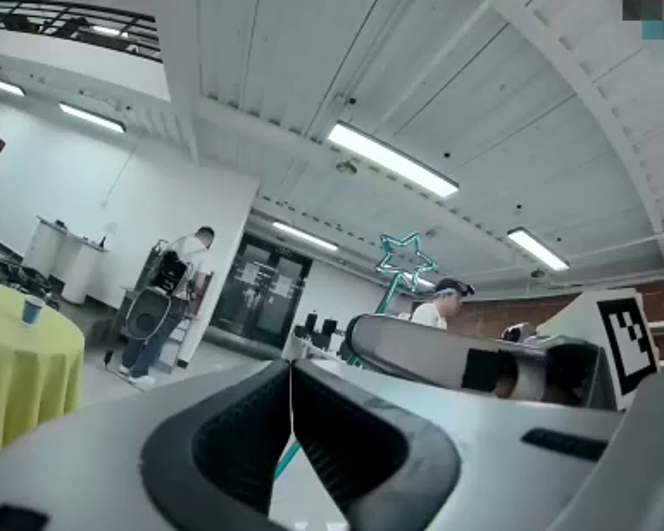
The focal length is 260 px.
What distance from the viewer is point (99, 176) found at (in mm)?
2542

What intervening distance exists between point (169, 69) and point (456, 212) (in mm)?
3357

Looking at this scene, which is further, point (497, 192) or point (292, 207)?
point (292, 207)

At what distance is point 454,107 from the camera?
165.8 cm

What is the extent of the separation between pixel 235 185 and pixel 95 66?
2.297 meters

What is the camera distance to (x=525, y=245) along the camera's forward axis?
2649 millimetres

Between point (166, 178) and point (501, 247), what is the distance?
15.347 feet

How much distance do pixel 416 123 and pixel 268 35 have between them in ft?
4.355

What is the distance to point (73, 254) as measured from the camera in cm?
228.9

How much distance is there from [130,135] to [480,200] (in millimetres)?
4644

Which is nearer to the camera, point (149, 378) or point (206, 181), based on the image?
point (149, 378)

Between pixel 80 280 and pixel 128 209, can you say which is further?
pixel 128 209

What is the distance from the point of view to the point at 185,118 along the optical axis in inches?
83.10

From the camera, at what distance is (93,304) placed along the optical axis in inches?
93.43

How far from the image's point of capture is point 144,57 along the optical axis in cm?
178.2

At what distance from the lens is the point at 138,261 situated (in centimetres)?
271.5

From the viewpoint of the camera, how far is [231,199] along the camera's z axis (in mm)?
3274

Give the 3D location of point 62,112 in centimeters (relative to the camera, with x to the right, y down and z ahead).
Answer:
(-406.7, -226.6, 225.8)

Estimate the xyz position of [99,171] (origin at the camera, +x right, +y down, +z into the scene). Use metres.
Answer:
(-3.159, -1.227, 2.543)

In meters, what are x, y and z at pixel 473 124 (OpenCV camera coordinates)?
(1.128, -1.037, 1.757)

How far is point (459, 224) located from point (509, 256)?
1.068 m
